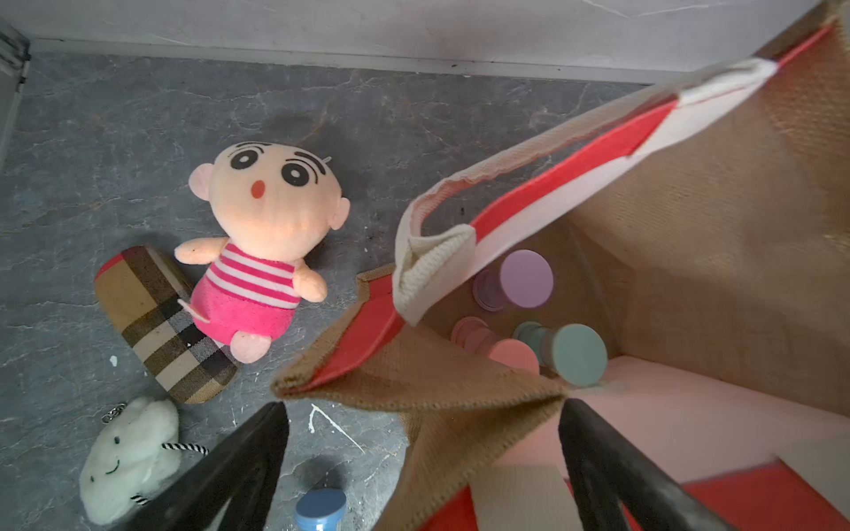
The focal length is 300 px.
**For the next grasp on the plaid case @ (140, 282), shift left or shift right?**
left

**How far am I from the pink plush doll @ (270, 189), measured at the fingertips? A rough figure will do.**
221 millimeters

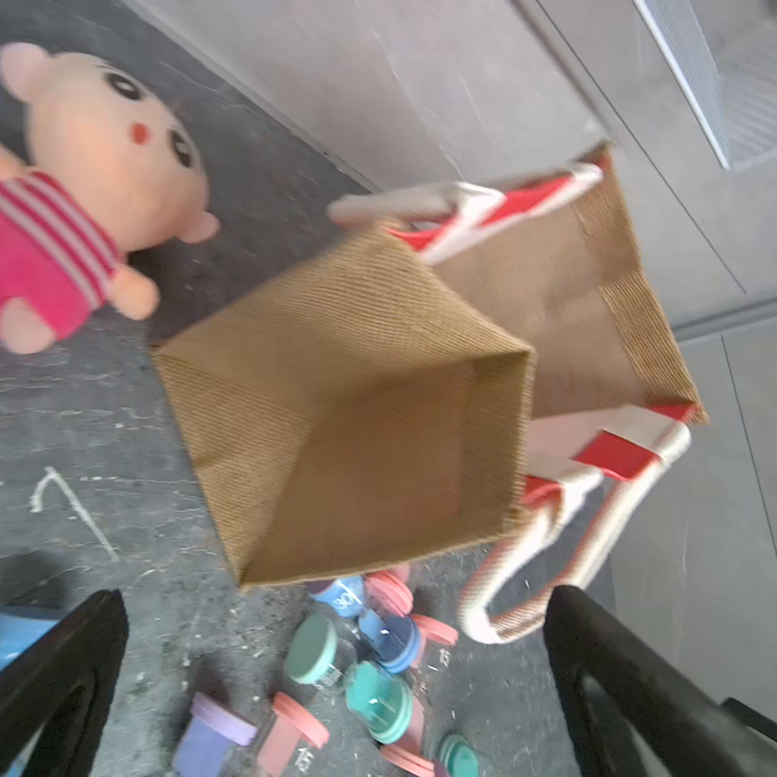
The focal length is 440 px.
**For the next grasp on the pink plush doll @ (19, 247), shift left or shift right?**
left

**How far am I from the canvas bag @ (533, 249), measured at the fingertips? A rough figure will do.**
312 millimeters

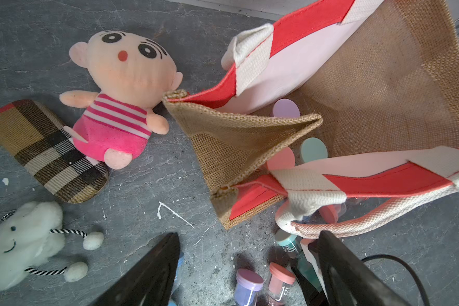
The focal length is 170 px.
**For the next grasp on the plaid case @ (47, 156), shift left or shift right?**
left

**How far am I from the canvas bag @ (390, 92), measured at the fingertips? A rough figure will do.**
237 millimeters

